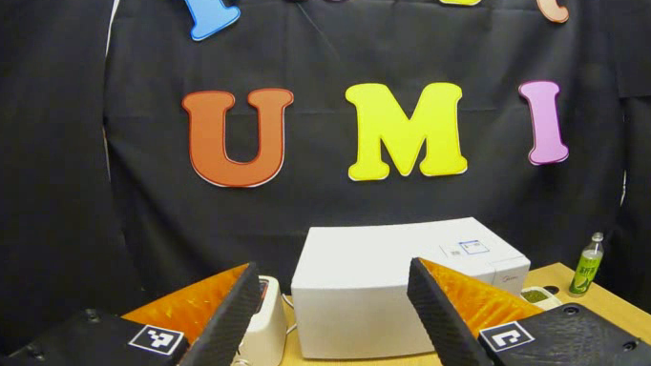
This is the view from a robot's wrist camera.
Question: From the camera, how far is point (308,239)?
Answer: approximately 62.2 cm

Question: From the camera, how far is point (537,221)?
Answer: approximately 80.1 cm

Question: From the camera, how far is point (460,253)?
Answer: approximately 49.9 cm

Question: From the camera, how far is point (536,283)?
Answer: approximately 66.1 cm

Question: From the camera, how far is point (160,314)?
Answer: approximately 9.9 cm

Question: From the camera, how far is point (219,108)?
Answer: approximately 75.6 cm

